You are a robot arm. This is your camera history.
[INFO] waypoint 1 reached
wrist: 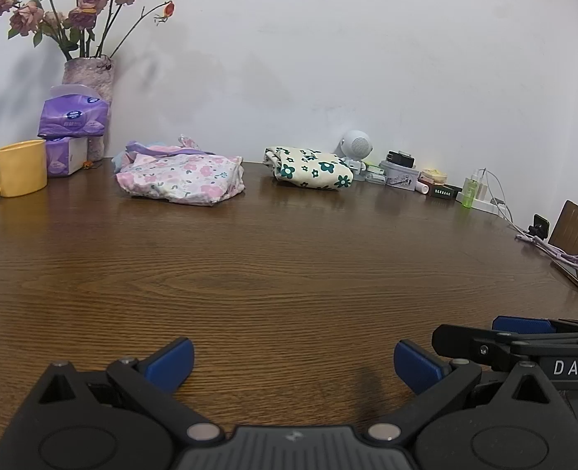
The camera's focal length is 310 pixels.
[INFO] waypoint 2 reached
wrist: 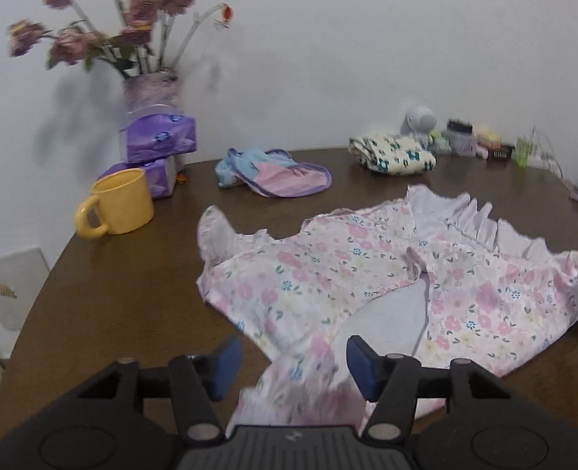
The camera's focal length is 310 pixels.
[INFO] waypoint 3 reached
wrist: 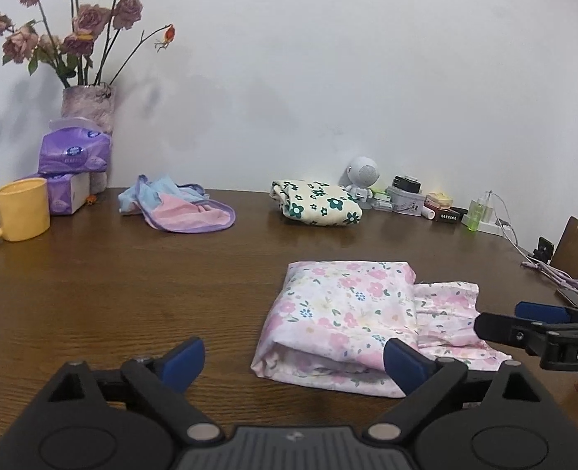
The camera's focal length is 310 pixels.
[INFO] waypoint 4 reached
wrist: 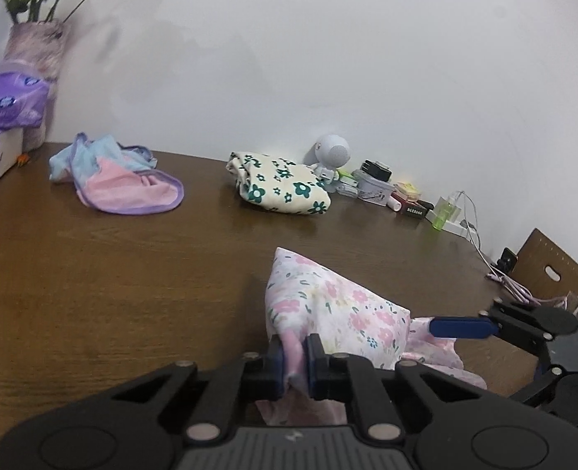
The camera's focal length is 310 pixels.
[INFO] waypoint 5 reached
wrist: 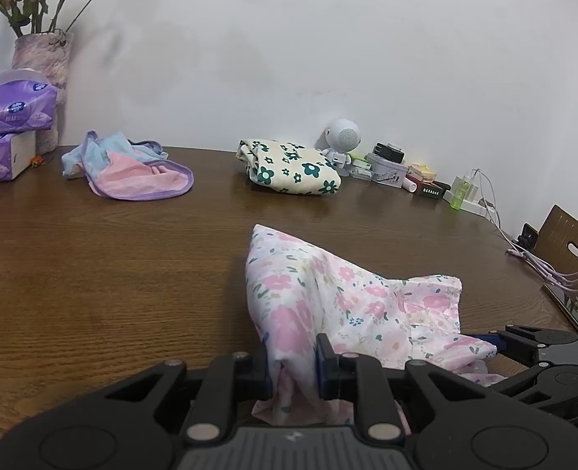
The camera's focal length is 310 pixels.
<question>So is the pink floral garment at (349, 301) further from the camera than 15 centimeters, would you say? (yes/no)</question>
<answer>Yes.</answer>
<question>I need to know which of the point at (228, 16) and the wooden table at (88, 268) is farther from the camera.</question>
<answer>The point at (228, 16).</answer>
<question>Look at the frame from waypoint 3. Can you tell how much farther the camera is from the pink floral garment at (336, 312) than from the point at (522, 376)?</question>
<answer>About 16.8 centimeters.</answer>
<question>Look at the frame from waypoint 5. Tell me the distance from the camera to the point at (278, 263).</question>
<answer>About 17.8 centimeters.</answer>
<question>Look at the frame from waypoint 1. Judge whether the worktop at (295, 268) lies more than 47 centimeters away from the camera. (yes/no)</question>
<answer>No.</answer>
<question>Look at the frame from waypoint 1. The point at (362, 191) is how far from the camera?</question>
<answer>About 66.3 centimeters.</answer>
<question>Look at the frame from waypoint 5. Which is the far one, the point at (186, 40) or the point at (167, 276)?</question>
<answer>The point at (186, 40).</answer>
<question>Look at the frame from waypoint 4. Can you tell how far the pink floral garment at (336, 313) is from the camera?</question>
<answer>About 19.5 centimeters.</answer>
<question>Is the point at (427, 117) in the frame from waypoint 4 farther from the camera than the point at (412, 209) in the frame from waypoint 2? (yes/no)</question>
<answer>Yes.</answer>
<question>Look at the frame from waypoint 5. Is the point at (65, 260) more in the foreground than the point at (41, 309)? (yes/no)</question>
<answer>No.</answer>
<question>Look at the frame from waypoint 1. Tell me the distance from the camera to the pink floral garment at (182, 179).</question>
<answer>About 38.1 centimeters.</answer>
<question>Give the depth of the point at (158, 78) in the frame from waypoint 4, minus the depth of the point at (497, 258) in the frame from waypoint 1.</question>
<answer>9.7 centimeters.</answer>
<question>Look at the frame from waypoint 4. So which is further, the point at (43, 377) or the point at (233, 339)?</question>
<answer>The point at (233, 339).</answer>
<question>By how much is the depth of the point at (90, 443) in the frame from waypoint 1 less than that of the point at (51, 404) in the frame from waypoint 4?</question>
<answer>7.7 centimeters.</answer>
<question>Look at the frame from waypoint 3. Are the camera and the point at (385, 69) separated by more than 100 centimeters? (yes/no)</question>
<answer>No.</answer>
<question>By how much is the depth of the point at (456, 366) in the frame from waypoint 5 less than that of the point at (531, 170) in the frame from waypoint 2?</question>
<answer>58.4 centimeters.</answer>
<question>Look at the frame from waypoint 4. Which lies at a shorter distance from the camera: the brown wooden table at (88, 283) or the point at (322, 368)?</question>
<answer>The point at (322, 368).</answer>
